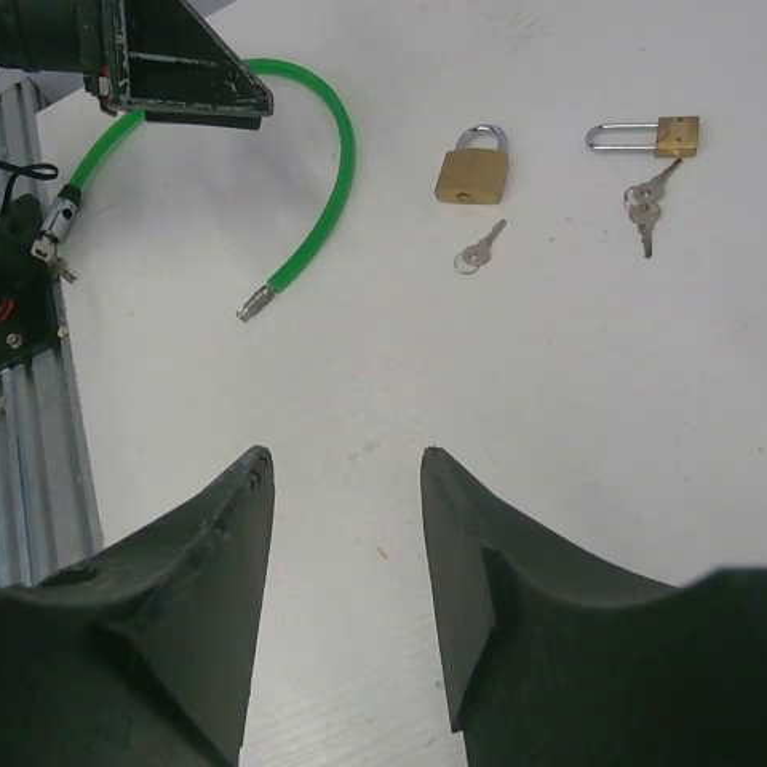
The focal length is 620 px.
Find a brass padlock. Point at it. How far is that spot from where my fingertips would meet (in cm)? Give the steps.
Where the fingertips would meet: at (347, 461), depth: about 14.9 cm
Brass padlock: at (473, 174), depth: about 45.7 cm
Ahead = object depth - fingertip depth = 45.7 - 14.9 = 30.8 cm
Right of the fingertips: about 9.0 cm
Down from the fingertips: about -17.5 cm
Total distance = sqrt(ahead^2 + right^2 + down^2) = sqrt(30.8^2 + 9.0^2 + (-17.5)^2) = 36.5 cm
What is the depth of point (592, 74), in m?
0.486
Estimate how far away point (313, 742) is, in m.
0.346
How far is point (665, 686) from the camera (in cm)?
4.2
